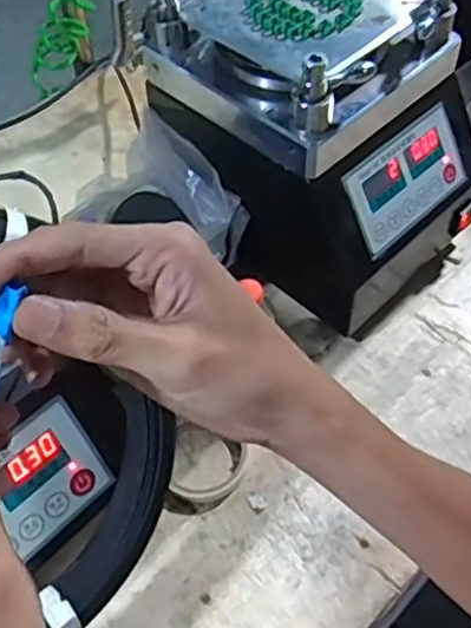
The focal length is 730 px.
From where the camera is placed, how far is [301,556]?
0.635 meters

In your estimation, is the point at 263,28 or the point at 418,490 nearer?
the point at 418,490

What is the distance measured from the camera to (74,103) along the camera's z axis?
3.217 ft

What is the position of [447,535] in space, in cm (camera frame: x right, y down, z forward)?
(9.7, 10.1, 34.6)

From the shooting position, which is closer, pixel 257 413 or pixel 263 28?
pixel 257 413

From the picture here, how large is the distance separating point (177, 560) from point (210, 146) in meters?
0.378

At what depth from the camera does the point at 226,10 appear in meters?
0.651

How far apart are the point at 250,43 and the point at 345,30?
0.281 ft

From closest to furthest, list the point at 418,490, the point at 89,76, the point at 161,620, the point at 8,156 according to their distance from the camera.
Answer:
the point at 418,490 → the point at 161,620 → the point at 8,156 → the point at 89,76

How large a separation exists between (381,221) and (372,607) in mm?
328

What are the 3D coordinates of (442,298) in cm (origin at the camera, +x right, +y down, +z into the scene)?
(22.3, -1.8, 79.2)

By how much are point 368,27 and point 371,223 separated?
174mm

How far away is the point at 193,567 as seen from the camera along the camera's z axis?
2.074 ft

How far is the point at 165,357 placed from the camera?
0.281 meters

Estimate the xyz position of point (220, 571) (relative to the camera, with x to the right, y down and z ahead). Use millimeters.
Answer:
(-13, 214, 629)

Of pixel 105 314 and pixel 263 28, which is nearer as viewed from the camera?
pixel 105 314

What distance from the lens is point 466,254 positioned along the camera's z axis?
82.5cm

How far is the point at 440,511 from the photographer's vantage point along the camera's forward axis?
0.341 meters

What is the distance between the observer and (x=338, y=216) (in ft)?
2.136

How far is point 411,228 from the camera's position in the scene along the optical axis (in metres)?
0.694

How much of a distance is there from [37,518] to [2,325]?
0.967 ft

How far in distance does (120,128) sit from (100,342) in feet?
2.403

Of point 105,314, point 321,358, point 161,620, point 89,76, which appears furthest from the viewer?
point 89,76
